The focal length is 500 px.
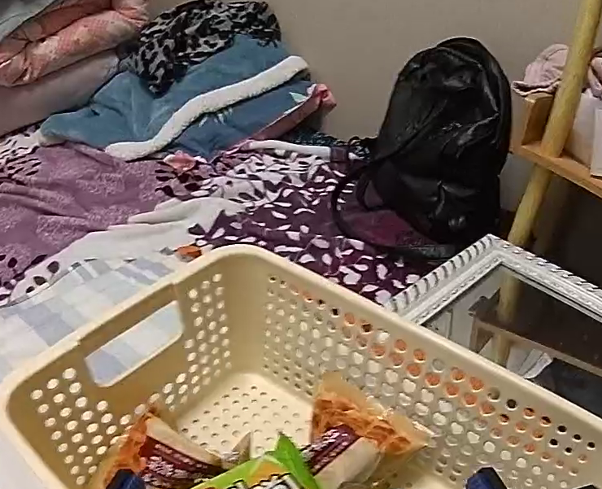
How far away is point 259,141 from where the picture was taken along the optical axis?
1.01 m

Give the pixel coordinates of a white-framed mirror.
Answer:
(592, 332)

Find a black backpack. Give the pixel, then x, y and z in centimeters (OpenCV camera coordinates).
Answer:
(441, 138), at (19.9, -15.8, 69.7)

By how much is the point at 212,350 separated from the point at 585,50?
1.661 feet

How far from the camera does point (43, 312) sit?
453mm

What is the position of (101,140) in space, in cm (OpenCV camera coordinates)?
(-40.3, -22.7, 95.9)

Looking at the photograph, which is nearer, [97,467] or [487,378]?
[487,378]

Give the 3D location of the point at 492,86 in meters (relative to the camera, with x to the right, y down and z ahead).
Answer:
(0.276, -0.242, 0.677)

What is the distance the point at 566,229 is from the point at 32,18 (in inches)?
45.81

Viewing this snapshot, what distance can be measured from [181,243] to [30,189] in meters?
0.34

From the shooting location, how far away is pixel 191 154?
944 mm

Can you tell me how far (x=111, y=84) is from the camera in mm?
1095

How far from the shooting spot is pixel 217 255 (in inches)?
12.40

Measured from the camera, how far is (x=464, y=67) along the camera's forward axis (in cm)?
72.1

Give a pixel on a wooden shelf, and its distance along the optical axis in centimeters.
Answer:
(576, 81), 49.5 centimeters

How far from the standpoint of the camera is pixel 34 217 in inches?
28.93

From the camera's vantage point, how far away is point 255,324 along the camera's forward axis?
0.34m

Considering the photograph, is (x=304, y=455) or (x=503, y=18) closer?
(x=304, y=455)

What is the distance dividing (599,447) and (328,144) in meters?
0.95

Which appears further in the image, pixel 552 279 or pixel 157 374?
pixel 552 279

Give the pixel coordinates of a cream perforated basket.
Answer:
(112, 368)
